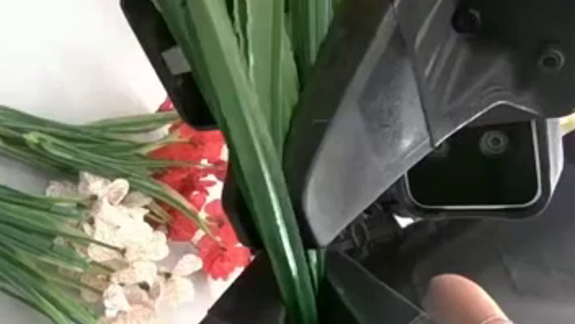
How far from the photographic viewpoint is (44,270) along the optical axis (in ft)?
0.74

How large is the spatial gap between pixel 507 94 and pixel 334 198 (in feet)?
0.18

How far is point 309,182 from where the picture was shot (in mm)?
85

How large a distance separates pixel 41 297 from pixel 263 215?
0.590 feet

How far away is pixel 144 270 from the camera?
0.835 ft

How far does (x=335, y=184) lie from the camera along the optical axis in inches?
3.56

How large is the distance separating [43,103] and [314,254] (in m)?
0.25

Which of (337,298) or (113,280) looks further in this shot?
(113,280)

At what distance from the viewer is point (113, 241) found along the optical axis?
0.815ft

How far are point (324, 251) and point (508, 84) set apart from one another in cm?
5.6

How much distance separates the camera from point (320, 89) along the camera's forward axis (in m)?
0.09

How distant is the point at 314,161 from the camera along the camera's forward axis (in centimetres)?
8.6

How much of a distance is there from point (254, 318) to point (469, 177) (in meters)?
0.11

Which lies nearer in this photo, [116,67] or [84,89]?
[84,89]

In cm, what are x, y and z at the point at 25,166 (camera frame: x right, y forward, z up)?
(-13.3, 26.0, -0.2)

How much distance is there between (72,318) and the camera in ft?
0.76

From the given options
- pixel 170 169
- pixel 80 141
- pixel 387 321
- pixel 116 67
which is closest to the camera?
pixel 387 321

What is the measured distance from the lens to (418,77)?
0.339 ft

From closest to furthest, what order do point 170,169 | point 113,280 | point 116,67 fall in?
point 113,280, point 170,169, point 116,67

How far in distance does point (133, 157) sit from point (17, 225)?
0.324ft

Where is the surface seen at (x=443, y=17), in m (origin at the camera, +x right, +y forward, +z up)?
(0.031, 0.111, 0.029)

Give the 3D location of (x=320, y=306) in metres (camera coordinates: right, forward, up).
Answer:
(0.005, 0.087, -0.024)

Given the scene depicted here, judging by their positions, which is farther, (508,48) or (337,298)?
(508,48)
